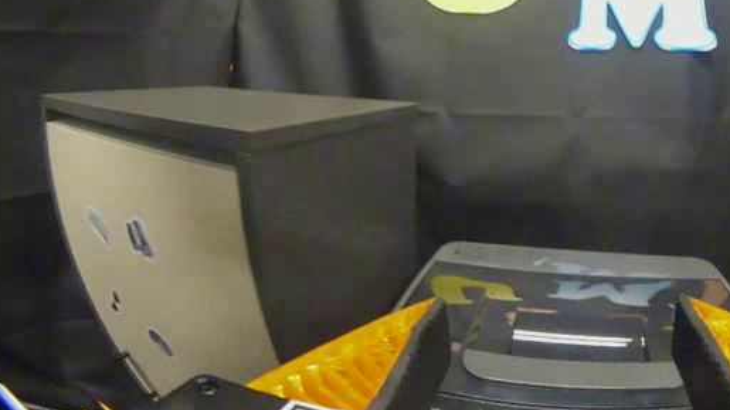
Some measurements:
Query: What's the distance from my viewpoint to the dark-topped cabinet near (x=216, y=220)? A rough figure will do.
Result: Somewhere near 37 cm.
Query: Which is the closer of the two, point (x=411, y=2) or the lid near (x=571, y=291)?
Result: The lid near (x=571, y=291), I think.
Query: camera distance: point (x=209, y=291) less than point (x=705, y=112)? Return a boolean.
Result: true
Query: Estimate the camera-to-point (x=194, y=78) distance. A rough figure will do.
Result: Approximately 112 cm.
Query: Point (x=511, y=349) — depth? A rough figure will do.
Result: Somewhere near 41 cm.
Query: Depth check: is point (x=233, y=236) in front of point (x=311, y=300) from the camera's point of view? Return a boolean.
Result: true
